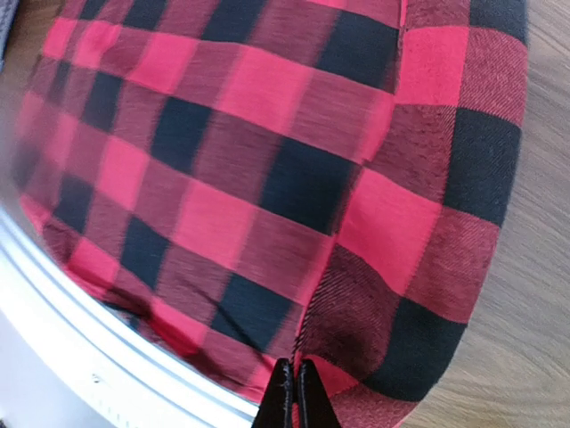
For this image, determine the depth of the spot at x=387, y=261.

13.9 cm

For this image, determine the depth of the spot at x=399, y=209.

13.7 cm

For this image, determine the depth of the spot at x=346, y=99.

14.4 cm

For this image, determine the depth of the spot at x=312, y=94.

14.6 cm

